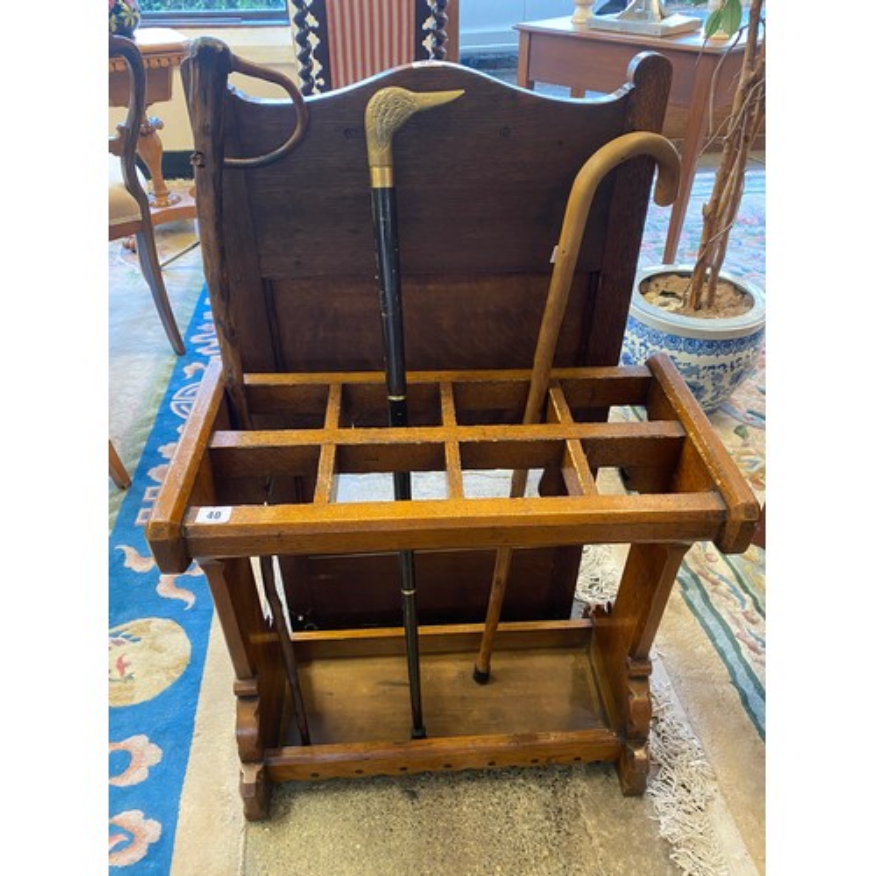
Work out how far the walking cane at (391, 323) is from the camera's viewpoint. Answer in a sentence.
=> The walking cane at (391, 323) lies at roughly 1.19 m from the camera.
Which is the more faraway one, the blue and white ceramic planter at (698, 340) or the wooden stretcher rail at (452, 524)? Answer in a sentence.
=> Comparing how far the blue and white ceramic planter at (698, 340) and the wooden stretcher rail at (452, 524) are from the camera, the farther is the blue and white ceramic planter.
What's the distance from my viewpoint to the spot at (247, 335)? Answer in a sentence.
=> From where the picture was taken, the spot at (247, 335) is about 1.33 m away.
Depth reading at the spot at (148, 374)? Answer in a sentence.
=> The spot at (148, 374) appears at a camera distance of 2.62 m.
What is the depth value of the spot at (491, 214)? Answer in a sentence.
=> The photo places the spot at (491, 214) at a depth of 1.25 m.
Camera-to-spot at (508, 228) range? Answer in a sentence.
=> The distance from the camera to the spot at (508, 228) is 1.27 m.
